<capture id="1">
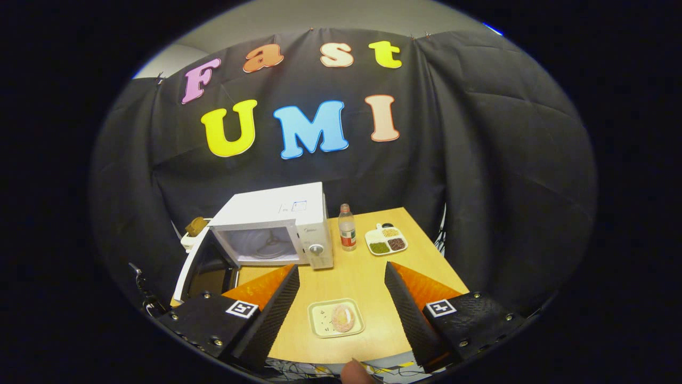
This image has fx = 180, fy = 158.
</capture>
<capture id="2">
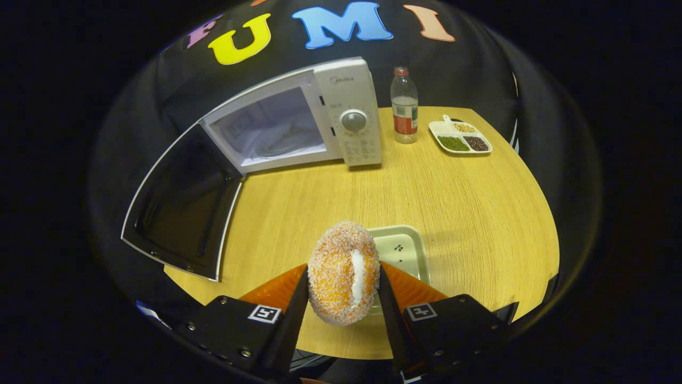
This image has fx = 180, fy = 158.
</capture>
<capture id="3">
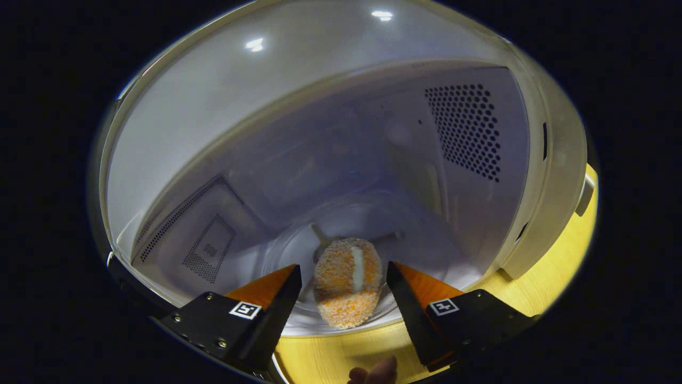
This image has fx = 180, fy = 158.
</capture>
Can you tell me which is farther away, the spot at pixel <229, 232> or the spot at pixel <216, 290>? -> The spot at pixel <229, 232> is further.
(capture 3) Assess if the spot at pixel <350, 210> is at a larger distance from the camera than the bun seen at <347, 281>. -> Yep.
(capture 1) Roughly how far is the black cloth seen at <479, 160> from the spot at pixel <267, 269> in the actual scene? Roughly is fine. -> They're about 41 inches apart.
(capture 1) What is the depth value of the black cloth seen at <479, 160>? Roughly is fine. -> Maybe 22 inches.
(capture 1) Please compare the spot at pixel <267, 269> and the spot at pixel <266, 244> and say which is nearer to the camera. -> The spot at pixel <267, 269>, it seems.
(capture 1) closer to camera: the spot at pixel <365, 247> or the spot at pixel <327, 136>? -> That would be the spot at pixel <365, 247>.
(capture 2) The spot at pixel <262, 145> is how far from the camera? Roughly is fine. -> About 18 inches.
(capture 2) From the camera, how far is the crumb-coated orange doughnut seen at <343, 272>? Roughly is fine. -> 4 inches.
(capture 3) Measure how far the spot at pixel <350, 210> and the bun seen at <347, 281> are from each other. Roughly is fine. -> I get 6 inches.
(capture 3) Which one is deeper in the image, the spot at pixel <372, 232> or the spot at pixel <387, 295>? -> I think the spot at pixel <372, 232>.
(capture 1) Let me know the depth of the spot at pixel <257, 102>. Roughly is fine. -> The camera is 25 inches from the spot at pixel <257, 102>.
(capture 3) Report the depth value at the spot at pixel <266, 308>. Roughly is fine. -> It's about 3 inches away.
